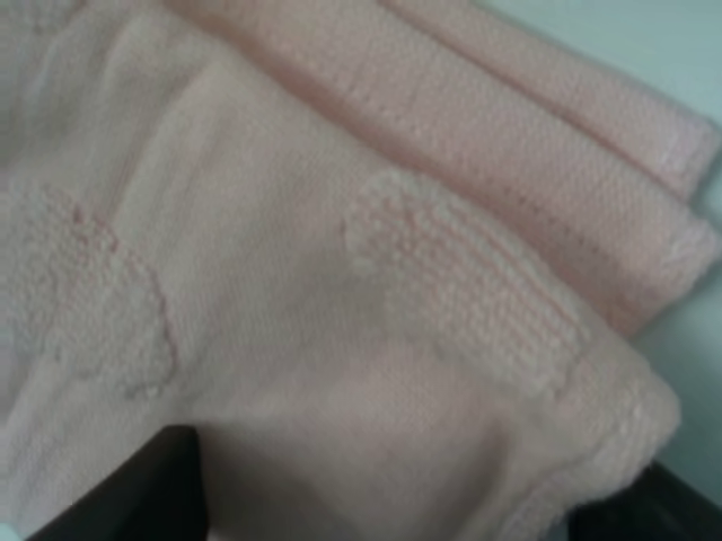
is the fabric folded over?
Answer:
yes, it is
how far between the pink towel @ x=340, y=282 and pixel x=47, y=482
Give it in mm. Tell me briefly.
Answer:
Roughly 71mm.
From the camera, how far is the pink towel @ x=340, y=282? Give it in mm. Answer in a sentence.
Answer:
It's about 101mm away.
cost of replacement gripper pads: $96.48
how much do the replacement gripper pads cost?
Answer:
$96.48
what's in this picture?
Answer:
a blurry close-up of a folded, pale pink cloth with raised textured patches, lying on a light surface, with dark gripper tips at the bottom edge.
